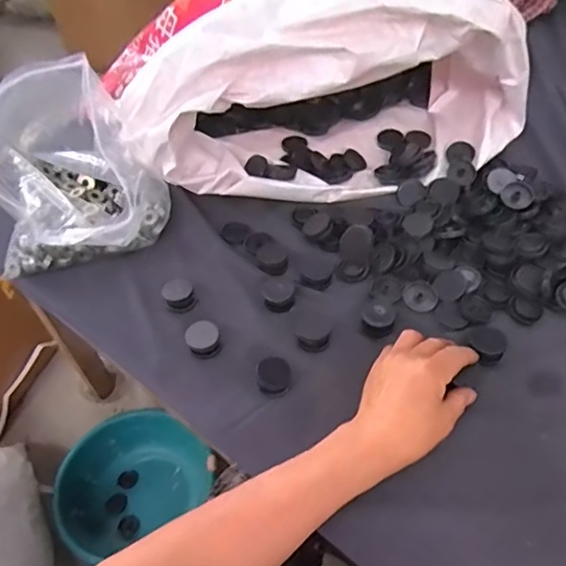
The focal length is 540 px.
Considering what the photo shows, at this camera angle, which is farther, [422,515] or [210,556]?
[422,515]

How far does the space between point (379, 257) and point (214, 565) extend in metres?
0.351

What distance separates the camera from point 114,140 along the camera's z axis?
576mm

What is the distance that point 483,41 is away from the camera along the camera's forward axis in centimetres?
58.1

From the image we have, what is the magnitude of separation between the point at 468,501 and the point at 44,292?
0.485 metres

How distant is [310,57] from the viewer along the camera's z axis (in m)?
0.552

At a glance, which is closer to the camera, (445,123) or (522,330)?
(522,330)

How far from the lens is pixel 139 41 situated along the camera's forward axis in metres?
0.910

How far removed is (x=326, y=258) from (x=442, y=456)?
0.828 feet

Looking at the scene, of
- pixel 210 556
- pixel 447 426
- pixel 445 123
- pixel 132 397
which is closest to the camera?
pixel 210 556

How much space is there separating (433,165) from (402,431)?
36.8 cm

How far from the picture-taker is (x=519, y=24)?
1.890ft

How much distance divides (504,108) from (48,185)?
1.778ft

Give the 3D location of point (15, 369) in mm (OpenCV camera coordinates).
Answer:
(-509, 165, 1012)

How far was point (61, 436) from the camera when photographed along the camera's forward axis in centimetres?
101.5

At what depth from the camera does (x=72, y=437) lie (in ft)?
3.285

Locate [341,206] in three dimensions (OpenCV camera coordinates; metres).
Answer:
(0.068, -0.088, 0.641)

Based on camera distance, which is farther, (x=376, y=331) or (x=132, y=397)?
(x=132, y=397)

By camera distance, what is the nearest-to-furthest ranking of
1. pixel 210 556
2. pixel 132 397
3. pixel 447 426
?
pixel 210 556 < pixel 447 426 < pixel 132 397

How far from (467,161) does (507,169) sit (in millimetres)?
49

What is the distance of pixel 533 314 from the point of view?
53.4cm

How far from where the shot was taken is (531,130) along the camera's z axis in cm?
70.3

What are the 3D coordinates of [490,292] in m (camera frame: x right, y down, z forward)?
(0.210, 0.011, 0.552)
